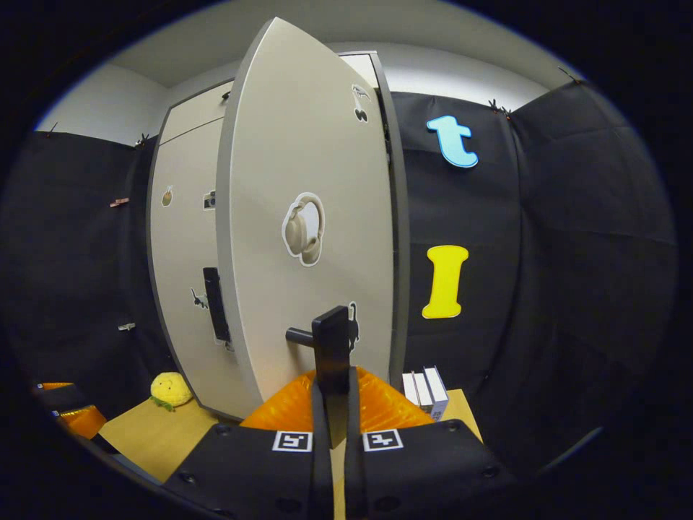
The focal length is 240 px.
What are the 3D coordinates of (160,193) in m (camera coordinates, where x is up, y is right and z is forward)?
(0.152, -0.363, 0.326)

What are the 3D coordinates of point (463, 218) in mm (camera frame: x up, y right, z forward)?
(146, 361, 639)

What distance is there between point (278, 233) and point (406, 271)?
168 mm

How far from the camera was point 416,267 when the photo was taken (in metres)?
0.679

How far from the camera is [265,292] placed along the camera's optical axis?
12.9 cm

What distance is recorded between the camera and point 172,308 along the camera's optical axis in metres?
0.347

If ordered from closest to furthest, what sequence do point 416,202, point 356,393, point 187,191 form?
point 356,393 → point 187,191 → point 416,202

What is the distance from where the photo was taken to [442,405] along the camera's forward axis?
29.7 cm

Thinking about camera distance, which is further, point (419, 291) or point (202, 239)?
point (419, 291)

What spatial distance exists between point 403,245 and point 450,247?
0.480m

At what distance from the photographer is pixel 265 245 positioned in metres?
0.130

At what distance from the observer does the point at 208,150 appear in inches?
11.87

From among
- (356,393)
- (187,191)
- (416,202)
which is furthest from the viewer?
(416,202)

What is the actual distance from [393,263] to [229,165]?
205 mm

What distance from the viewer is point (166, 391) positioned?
42.1 cm

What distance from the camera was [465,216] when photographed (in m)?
0.637

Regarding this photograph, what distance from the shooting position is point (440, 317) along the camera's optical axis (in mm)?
691

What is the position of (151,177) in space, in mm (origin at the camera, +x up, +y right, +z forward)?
(205, -409, 325)

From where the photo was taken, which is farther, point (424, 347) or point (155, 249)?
point (424, 347)

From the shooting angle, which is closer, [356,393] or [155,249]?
[356,393]

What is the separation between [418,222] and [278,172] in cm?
59.1

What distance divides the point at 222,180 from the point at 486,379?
1061 millimetres

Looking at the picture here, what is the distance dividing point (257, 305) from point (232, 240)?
0.045 metres
